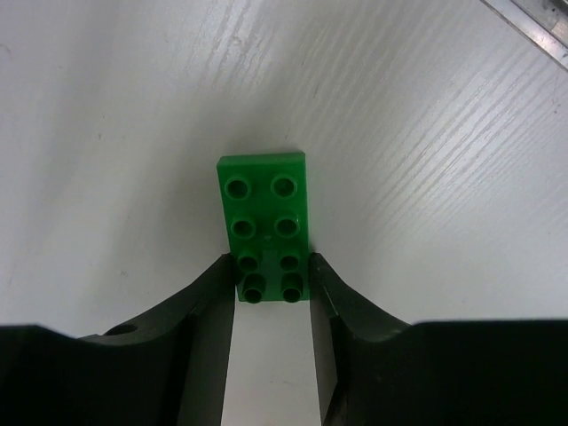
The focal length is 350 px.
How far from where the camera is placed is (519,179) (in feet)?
0.449

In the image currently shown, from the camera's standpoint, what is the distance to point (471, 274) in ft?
0.523

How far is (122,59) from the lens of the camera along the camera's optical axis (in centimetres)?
11.9

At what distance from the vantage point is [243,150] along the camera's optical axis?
0.439 ft

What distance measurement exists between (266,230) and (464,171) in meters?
0.080

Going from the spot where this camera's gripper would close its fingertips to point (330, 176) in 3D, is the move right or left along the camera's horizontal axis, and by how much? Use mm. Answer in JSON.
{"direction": "right", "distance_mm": 23}

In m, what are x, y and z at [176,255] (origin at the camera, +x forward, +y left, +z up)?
(0.157, 0.049, -0.018)

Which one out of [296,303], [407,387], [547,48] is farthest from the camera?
[296,303]

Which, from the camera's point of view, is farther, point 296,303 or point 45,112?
point 296,303

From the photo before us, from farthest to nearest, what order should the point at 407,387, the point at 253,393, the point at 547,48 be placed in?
the point at 253,393 > the point at 547,48 > the point at 407,387

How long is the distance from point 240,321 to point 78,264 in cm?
8.0

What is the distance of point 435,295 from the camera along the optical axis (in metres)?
0.166

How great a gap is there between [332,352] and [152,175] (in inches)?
3.94

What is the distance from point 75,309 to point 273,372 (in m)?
0.108

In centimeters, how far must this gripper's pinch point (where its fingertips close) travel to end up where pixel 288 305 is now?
3.3

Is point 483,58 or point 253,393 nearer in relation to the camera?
point 483,58

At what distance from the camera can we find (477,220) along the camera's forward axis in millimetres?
146

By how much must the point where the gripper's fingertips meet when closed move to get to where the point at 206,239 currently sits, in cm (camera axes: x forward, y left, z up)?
(0.4, 2.9, 0.9)

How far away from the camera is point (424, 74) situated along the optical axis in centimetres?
11.9

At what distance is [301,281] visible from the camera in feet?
0.479

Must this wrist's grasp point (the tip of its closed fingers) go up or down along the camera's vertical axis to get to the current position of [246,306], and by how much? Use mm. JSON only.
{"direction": "down", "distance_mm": 25}

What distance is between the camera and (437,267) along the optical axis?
158mm

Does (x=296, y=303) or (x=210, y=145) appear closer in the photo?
(x=210, y=145)

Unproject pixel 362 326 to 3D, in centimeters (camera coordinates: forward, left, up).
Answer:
(7.3, -1.6, -2.3)

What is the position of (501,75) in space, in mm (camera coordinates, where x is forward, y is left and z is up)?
(119, -74, 48)

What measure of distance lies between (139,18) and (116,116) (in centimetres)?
3.5

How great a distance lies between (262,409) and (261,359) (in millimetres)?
44
